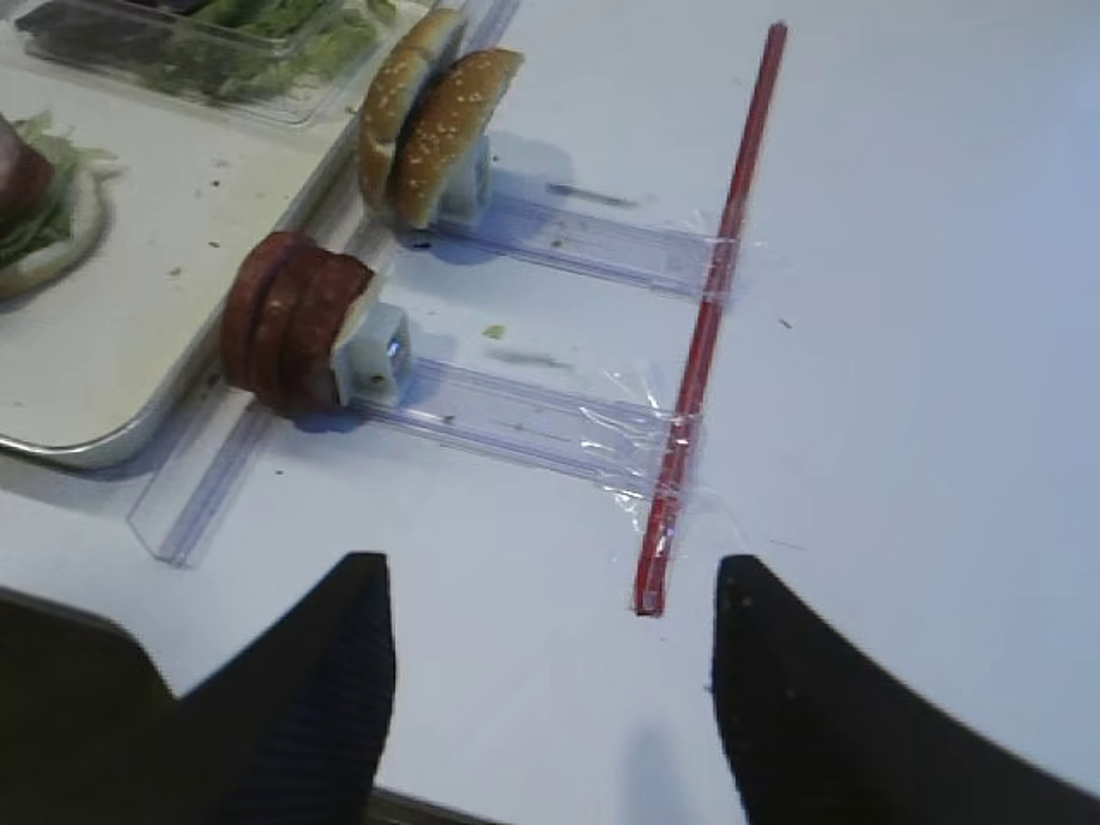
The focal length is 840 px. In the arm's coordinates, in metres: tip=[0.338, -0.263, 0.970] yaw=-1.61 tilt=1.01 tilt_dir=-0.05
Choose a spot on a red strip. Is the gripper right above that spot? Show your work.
Red strip: at (714, 294)
Where the gripper would land: (535, 796)
Error right in the picture ~ 0.080 m
Error up in the picture ~ 0.215 m
Picture right, in the arm's axes = (cos(yaw), sin(yaw)) = (cos(-1.61), sin(-1.61)) = (-0.039, -0.999)
Picture up, in the arm's axes = (-sin(yaw), cos(yaw)) = (0.999, -0.039)
Move = error right * picture right + error up * picture up = 0.080 * (-0.039, -0.999) + 0.215 * (0.999, -0.039) = (0.212, -0.088) m
Target = tip + move = (0.338, -0.263) + (0.212, -0.088) = (0.550, -0.351) m
Distance to move = sqrt(0.212**2 + (-0.088)**2) = 0.230 m
Lined up (within 0.02 m)? 0.230 >= 0.02, so no
